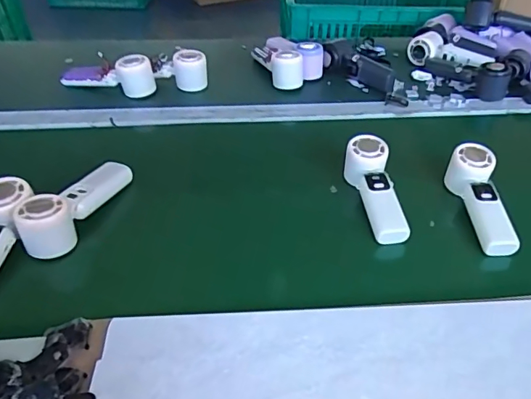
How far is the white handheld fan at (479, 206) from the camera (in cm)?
61.2
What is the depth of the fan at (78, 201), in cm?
58.2
